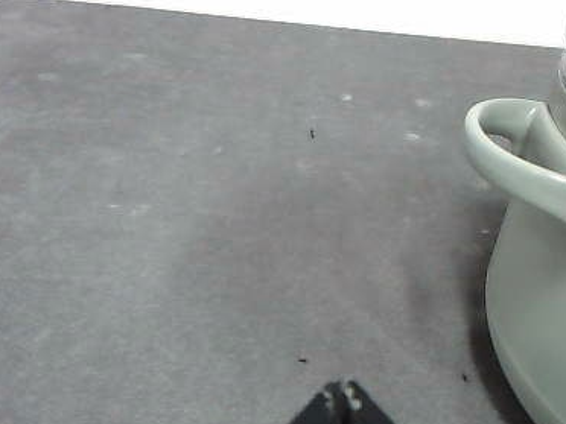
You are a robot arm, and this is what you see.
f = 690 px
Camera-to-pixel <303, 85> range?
It's about 0.597 metres away.
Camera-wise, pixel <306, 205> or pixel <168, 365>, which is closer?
I'd say pixel <168, 365>.
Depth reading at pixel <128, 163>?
Pixel <128, 163> sits about 0.455 metres away.
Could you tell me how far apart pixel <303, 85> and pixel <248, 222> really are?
Just about 0.229 metres.
